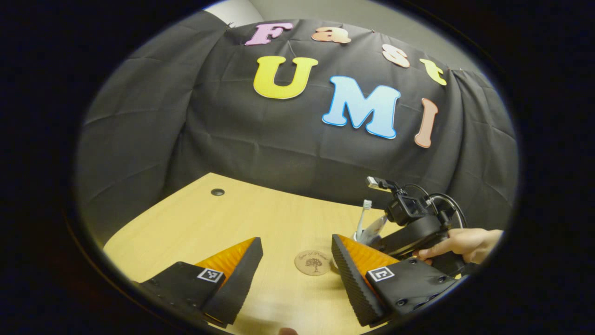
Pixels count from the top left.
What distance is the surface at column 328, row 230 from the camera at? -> ~0.450 meters
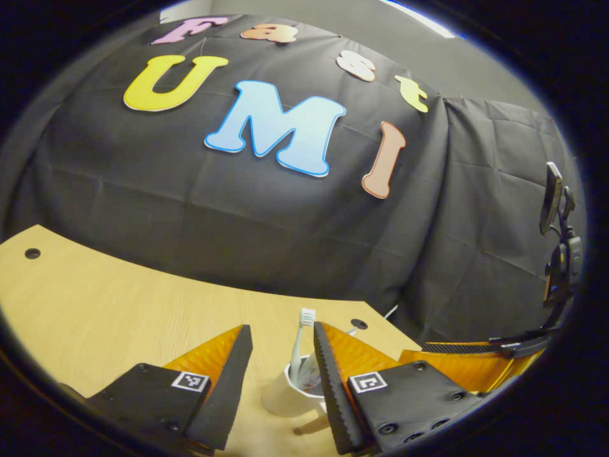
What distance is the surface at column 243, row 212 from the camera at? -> ~0.588 meters
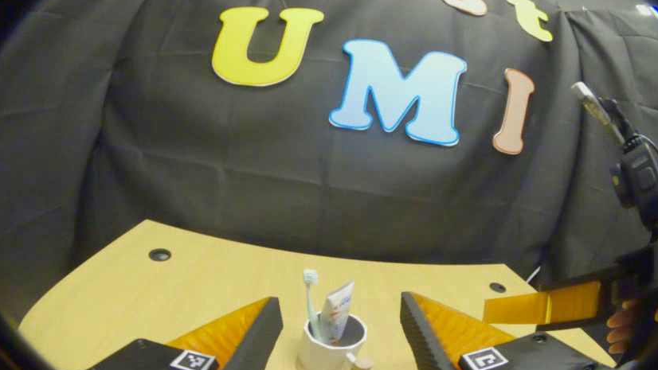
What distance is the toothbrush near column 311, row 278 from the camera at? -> ~0.302 meters
